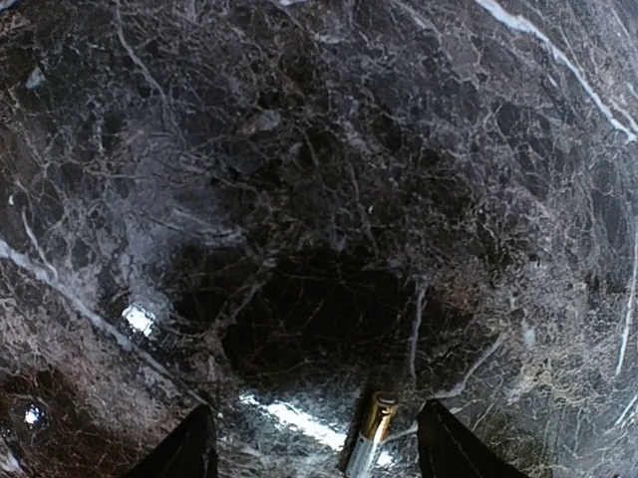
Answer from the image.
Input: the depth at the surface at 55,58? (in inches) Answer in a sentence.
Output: From where the picture was taken, the surface at 55,58 is about 3.2 in away.
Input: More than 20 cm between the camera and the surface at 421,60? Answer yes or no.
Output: no
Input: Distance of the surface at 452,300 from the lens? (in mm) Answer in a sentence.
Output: Measured from the camera, the surface at 452,300 is 109 mm away.
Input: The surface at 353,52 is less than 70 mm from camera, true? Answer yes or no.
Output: no
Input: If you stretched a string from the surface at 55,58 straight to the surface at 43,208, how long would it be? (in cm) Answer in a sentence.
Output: The segment joining the surface at 55,58 and the surface at 43,208 has a length of 5.1 cm.
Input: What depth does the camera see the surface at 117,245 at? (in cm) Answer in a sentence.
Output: Relative to the camera, the surface at 117,245 sits at a depth of 9.3 cm.
